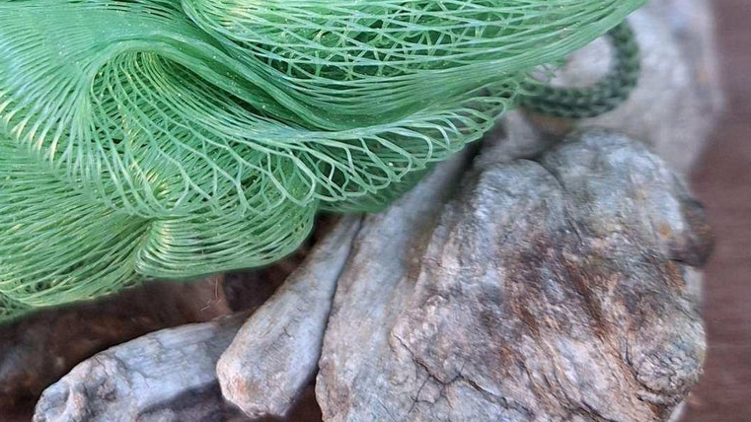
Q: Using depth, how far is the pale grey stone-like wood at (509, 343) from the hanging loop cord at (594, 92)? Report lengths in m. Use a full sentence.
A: Between the pale grey stone-like wood at (509, 343) and the hanging loop cord at (594, 92), the distance is 0.048 meters.
